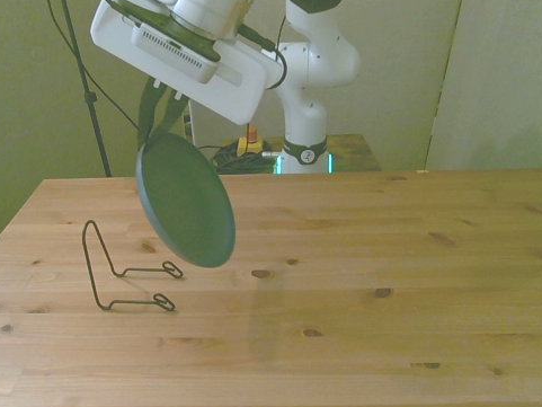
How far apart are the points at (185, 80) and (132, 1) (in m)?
0.094
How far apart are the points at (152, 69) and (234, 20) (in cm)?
10.8
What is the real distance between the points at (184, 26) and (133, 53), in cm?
7.2
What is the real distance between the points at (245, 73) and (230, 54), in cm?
2.5
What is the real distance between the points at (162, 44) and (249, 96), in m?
0.108
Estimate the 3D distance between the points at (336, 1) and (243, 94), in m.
0.149
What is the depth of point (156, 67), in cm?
48.8
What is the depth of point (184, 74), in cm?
48.8
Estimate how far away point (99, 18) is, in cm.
47.0
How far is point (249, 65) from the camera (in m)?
0.470
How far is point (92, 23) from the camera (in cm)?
47.3
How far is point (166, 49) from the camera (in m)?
0.476
